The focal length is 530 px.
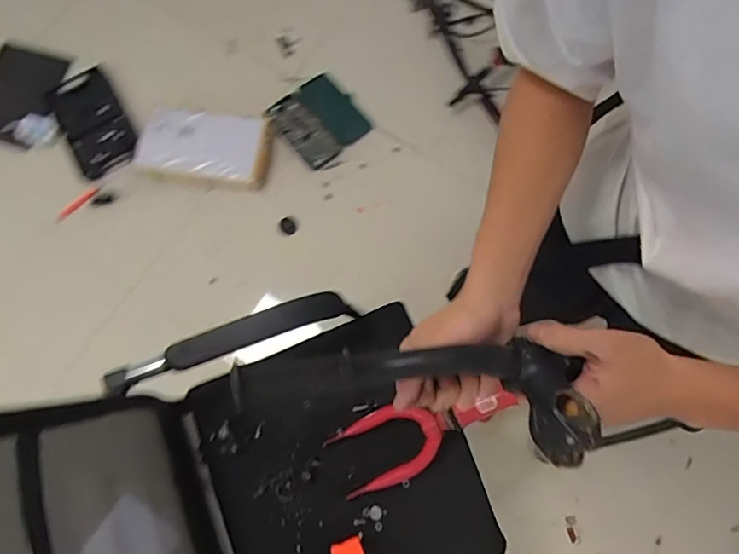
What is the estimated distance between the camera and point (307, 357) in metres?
0.986

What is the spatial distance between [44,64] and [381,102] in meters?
1.015

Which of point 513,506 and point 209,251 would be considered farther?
point 209,251

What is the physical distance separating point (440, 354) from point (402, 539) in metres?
0.619

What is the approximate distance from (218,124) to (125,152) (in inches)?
11.88

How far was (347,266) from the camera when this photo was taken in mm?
1552

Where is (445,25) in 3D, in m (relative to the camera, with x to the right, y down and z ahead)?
(0.233, -0.774, 1.624)

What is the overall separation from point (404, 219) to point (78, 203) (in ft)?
3.113

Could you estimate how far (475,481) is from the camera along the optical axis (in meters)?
0.912

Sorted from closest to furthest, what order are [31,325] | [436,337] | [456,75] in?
[436,337]
[31,325]
[456,75]

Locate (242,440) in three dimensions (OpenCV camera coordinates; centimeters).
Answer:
(-22.3, 28.8, 92.8)

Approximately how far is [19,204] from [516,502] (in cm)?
157.5

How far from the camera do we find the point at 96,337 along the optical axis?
4.696 ft

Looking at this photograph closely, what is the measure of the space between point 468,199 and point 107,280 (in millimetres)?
1076

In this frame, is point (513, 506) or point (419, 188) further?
point (419, 188)

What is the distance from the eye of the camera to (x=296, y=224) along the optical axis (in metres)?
1.527

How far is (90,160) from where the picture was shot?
5.076ft

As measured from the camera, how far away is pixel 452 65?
1.597m

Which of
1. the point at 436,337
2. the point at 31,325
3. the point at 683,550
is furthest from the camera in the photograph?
the point at 31,325

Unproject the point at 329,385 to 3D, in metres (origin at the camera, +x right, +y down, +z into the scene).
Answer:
(-0.073, 0.201, 0.972)

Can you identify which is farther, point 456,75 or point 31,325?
point 456,75

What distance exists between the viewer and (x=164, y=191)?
150.0 cm

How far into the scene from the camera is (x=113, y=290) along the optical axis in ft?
4.804
